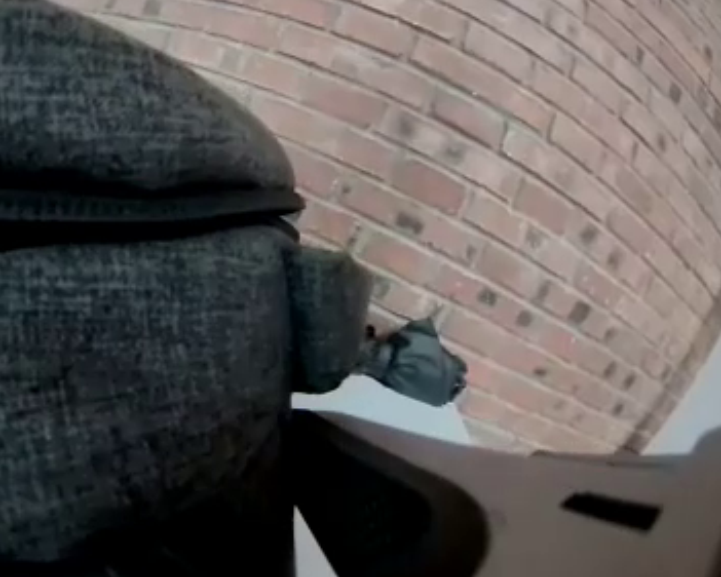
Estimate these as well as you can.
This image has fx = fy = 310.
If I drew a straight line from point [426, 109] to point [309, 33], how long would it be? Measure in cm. 20.6
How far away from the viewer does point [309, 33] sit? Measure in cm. 36.6
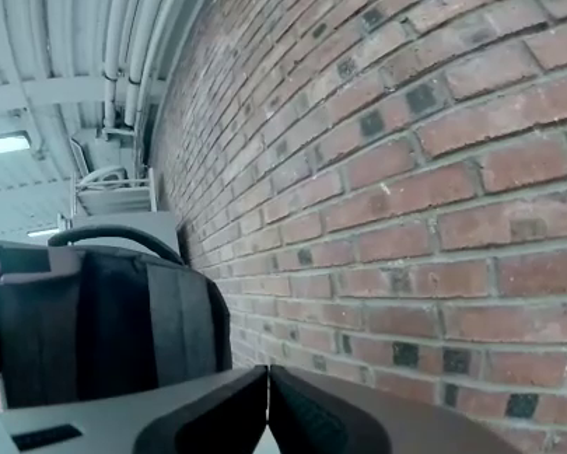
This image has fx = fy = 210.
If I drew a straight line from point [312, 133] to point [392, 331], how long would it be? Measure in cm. 36.5
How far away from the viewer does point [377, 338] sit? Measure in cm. 29.9
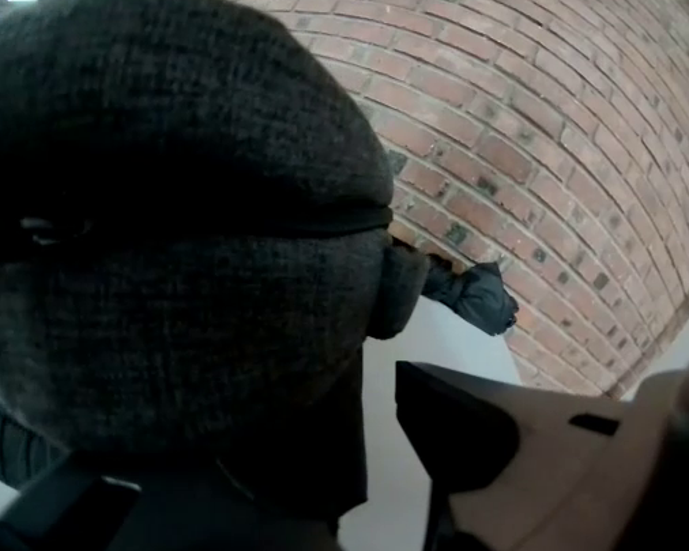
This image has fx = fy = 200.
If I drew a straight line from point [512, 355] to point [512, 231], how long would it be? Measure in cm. 31.6
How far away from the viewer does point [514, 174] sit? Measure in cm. 27.7
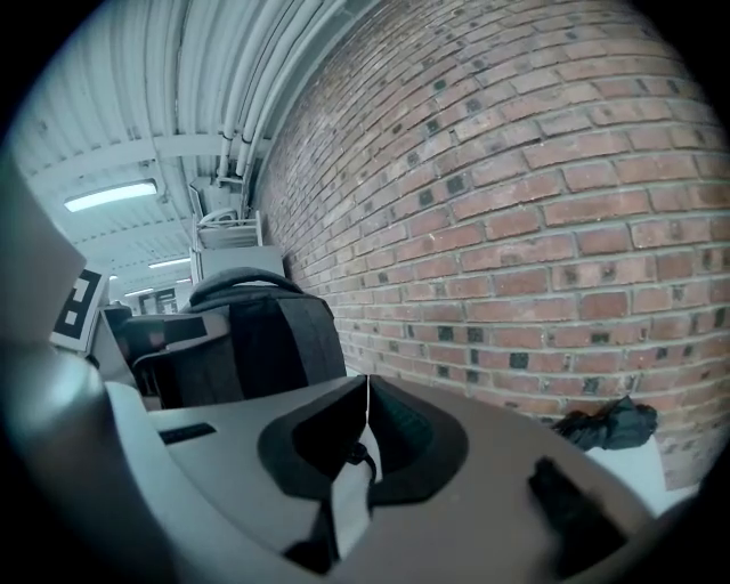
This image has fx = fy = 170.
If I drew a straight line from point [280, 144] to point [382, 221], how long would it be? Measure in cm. 132.9
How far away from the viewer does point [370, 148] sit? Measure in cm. 46.5
